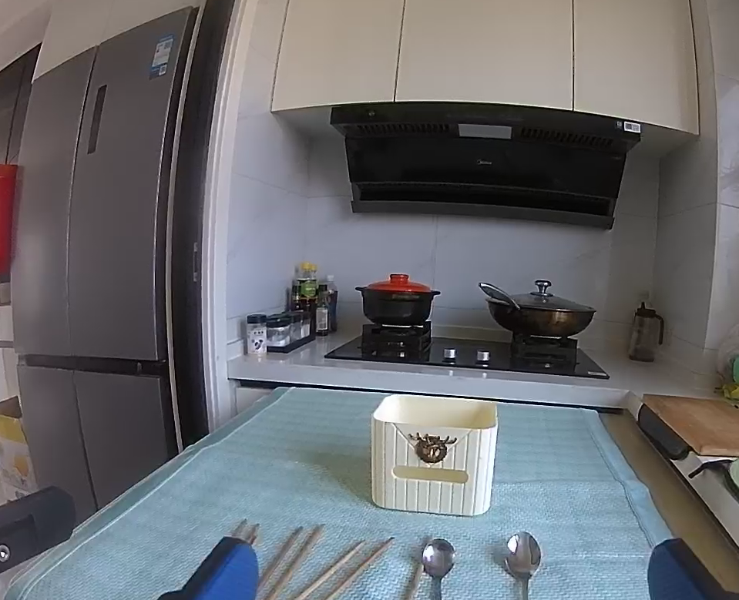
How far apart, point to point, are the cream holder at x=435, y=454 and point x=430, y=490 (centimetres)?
5.3
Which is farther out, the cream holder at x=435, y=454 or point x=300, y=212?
point x=300, y=212
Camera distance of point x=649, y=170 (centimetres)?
144.8
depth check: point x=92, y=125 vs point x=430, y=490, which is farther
point x=92, y=125
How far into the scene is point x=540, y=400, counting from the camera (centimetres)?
103.3
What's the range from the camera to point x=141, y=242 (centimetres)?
121.8
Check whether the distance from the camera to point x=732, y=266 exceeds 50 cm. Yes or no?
Yes
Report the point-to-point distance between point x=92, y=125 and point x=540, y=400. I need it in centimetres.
156.0
